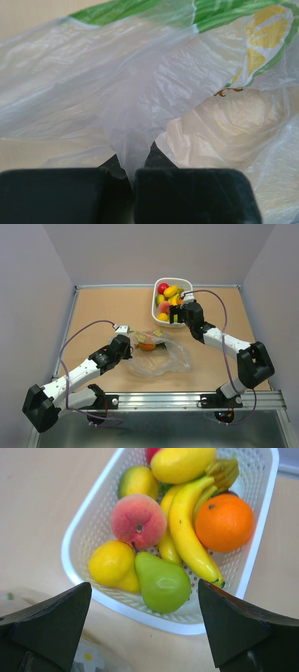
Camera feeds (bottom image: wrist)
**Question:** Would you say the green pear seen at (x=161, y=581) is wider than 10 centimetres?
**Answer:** no

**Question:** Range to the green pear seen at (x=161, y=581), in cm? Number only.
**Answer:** 22.7

